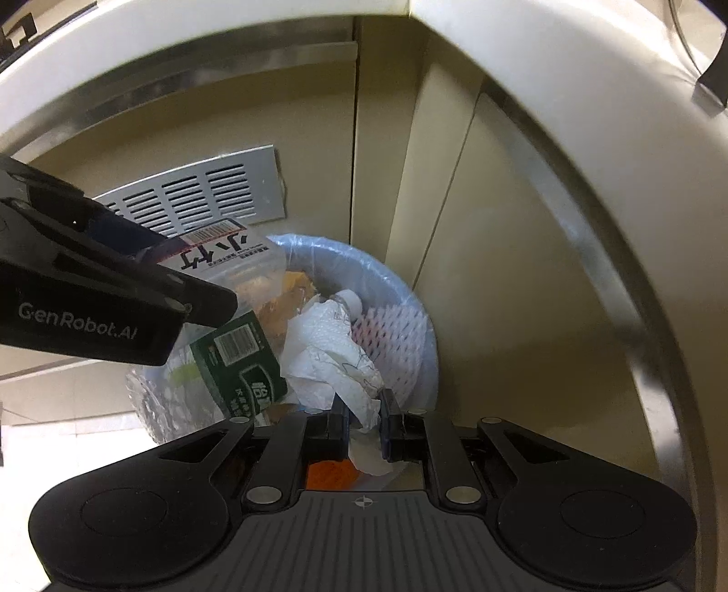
- Can you tell how far pixel (553,163) is from the camera, in centimeters? Round it. Digits only.
= 11
- For pixel (315,139) and pixel (444,431), whose distance to the camera is larger?
= pixel (315,139)
- Which is at a greater distance from the camera, pixel (618,409) or pixel (565,427)?
= pixel (565,427)
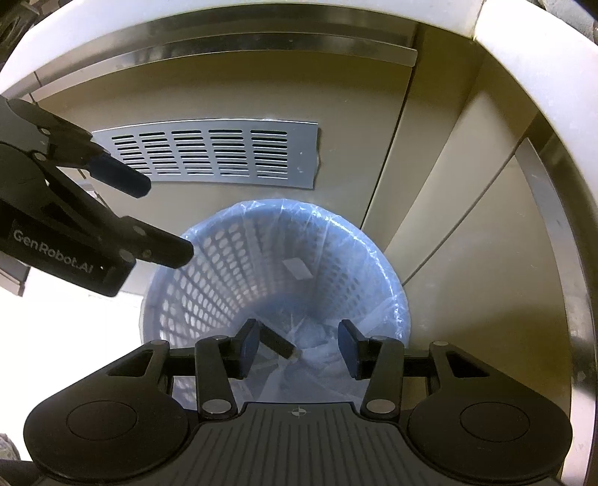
- Can you tell how far pixel (513,305) is from the camera, in centimeters? Round it. Digits only.
= 10
- For pixel (394,60) and pixel (245,69), whose distance to the camera is larger?
= pixel (245,69)
- Which is at a greater distance from the camera, pixel (464,332) or pixel (173,332)?
= pixel (173,332)
